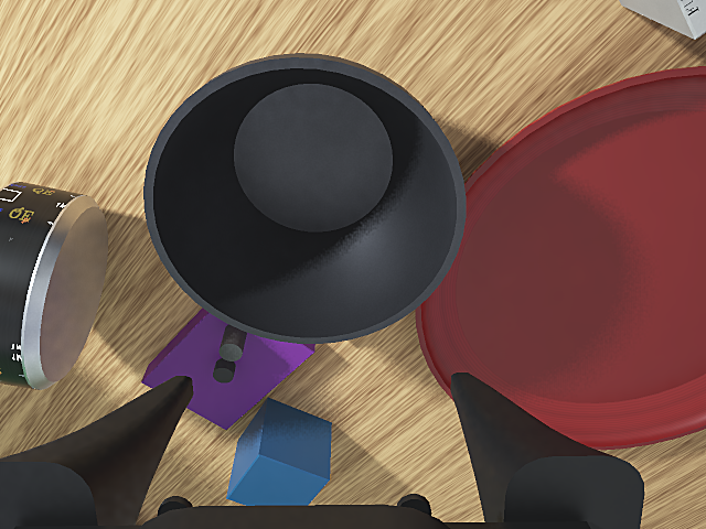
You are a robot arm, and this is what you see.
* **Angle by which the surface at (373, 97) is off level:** 61 deg
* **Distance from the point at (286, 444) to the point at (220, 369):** 5.9 centimetres
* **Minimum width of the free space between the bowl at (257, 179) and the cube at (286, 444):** 9.6 centimetres
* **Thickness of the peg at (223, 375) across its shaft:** 1.1 centimetres
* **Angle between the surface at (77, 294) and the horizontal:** 90 deg
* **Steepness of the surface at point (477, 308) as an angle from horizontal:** 0 deg
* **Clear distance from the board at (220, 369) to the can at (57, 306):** 4.2 centimetres
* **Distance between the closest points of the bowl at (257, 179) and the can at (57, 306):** 3.5 centimetres
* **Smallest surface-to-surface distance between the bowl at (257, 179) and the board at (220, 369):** 3.3 centimetres
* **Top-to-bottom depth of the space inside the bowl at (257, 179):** 5.4 centimetres
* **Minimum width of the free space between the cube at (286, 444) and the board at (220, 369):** 0.9 centimetres
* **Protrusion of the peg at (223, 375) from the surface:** 0.8 centimetres
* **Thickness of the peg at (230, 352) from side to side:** 1.1 centimetres
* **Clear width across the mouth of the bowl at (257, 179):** 11.1 centimetres
